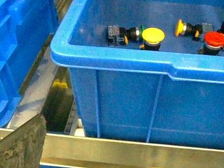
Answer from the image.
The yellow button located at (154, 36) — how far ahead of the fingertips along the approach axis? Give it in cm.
34.0 cm
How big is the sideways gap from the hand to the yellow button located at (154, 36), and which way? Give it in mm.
54 mm to the right
